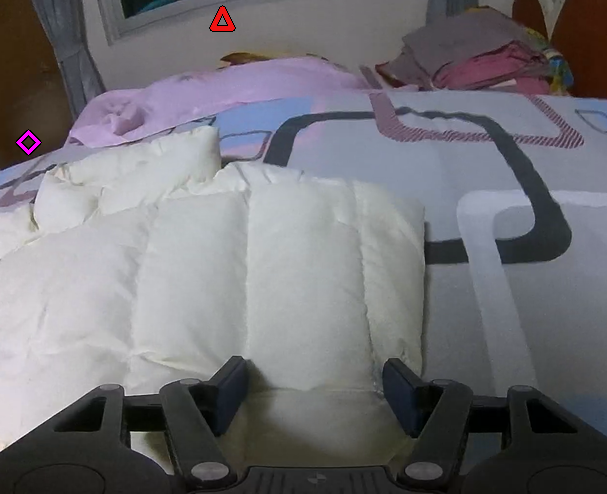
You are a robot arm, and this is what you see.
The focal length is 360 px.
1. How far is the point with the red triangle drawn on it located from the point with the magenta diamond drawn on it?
145.1 cm.
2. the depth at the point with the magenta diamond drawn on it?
179.1 cm.
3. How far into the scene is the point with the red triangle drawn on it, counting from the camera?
154.0 cm.
